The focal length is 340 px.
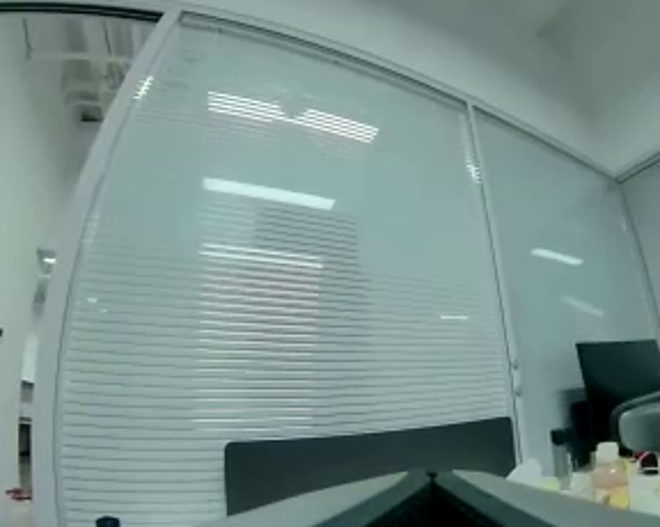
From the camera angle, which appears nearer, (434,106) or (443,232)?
(443,232)

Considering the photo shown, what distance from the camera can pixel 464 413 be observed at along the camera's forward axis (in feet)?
2.972

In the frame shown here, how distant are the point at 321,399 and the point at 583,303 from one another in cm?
124.4

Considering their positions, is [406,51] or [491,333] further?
[406,51]

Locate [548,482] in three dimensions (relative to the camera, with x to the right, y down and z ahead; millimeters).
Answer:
(564, 597, 692)

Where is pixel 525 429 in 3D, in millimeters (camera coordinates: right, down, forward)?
(631, 556, 936)

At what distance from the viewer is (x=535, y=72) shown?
197.4 cm

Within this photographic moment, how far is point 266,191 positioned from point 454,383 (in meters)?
0.787

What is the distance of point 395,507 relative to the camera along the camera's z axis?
7.3cm

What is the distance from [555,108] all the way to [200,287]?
2290 millimetres

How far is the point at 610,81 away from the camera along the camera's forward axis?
189.5 centimetres

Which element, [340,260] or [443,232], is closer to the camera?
[340,260]

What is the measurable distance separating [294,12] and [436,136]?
81.4 cm

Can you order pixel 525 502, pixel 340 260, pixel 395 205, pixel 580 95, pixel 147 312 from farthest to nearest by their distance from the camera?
pixel 580 95 → pixel 395 205 → pixel 340 260 → pixel 147 312 → pixel 525 502

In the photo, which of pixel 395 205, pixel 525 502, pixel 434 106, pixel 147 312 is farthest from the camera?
pixel 434 106

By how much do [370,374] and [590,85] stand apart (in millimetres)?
2797

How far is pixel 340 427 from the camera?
2.656ft

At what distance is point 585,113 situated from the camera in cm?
205.3

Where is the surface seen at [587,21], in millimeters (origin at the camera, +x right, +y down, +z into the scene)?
(1965, -2139, 2090)

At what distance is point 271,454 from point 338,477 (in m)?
0.163

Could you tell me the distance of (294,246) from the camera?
0.973 meters

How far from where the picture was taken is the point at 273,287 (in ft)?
2.992

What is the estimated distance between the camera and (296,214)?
3.330 feet
